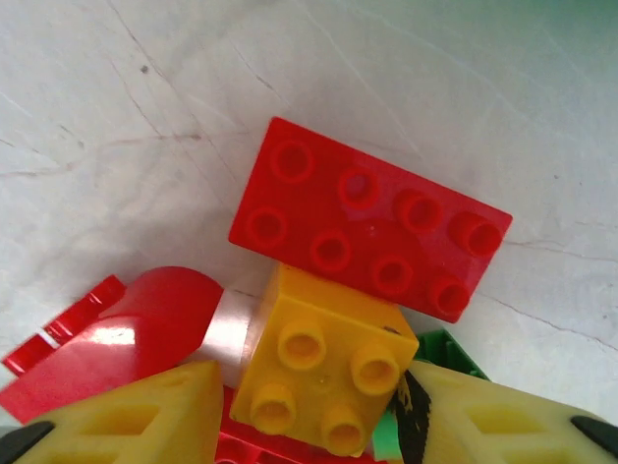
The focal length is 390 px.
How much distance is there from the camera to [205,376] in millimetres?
81

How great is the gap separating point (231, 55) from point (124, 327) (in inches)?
2.83

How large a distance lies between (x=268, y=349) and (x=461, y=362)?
0.061 meters

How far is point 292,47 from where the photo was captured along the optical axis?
100mm

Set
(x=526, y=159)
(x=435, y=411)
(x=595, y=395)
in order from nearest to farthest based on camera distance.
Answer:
1. (x=435, y=411)
2. (x=526, y=159)
3. (x=595, y=395)

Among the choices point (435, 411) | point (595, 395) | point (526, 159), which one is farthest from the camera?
point (595, 395)

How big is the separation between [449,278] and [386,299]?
0.016m

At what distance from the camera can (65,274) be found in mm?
112

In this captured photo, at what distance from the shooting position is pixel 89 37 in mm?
97

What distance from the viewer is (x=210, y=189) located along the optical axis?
10.8 centimetres

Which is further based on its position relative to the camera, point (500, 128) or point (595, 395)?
point (595, 395)

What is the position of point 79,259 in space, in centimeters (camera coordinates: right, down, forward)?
(-6.7, 0.8, 11.1)

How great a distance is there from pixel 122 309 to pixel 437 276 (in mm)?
76

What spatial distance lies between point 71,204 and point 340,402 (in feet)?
0.295

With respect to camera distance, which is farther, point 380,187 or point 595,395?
point 595,395

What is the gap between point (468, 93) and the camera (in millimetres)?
105

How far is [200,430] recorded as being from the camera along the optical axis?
0.077 metres

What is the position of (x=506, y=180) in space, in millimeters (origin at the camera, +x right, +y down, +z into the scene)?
(57, -15, 112)

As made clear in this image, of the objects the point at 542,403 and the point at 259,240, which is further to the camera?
the point at 259,240

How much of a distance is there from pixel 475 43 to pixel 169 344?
10.8 cm

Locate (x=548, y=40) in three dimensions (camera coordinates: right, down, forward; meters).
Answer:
(0.064, -0.051, 0.103)

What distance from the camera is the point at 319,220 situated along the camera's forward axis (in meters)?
0.092

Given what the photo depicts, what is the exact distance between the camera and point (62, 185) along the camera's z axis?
0.106 meters
